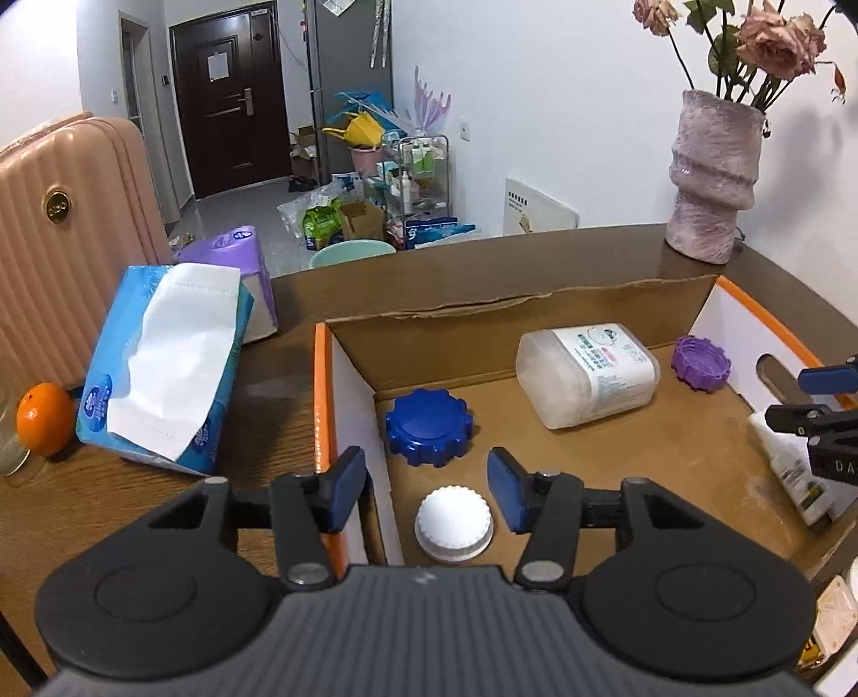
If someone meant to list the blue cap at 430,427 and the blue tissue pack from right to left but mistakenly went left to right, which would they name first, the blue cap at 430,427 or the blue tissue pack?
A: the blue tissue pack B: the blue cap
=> A: the blue tissue pack
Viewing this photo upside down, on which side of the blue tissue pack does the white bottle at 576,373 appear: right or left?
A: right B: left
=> B: left
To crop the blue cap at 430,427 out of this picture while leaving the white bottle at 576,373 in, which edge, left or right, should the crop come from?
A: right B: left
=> B: left
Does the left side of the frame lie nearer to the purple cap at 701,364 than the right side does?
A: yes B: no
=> B: no
